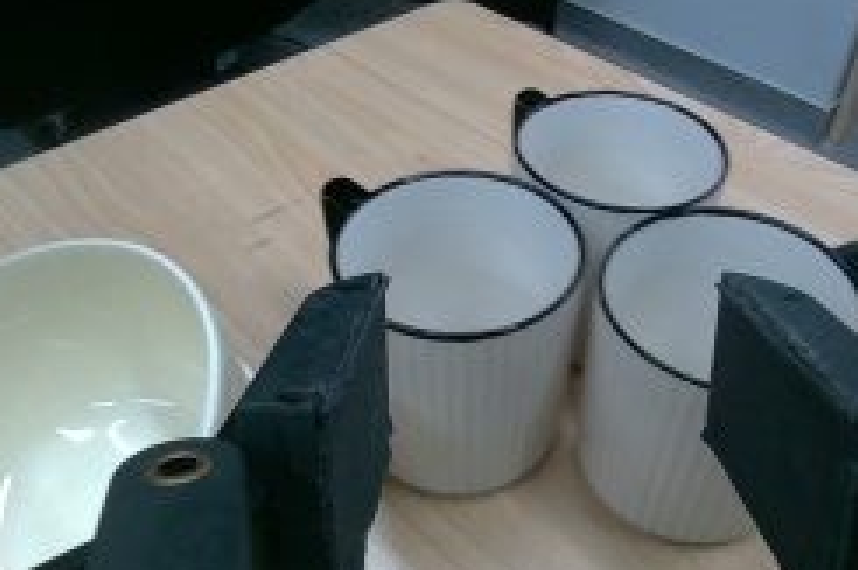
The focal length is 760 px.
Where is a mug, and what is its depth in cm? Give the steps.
Pixel: (471, 239)
Edge pixels: (449, 171), (472, 492)
Size in the image = √((472 − 449)² + (492 − 171)²) = 322 px
Actual size ≈ 12.3 cm
Depth = focal length × actual size / size in the image = 760 × 12.3 / 322 = 29.0 cm
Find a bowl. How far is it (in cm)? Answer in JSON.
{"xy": [61, 365], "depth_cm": 23.8}
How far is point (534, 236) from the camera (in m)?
0.285
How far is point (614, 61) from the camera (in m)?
1.802
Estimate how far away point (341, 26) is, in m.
1.812
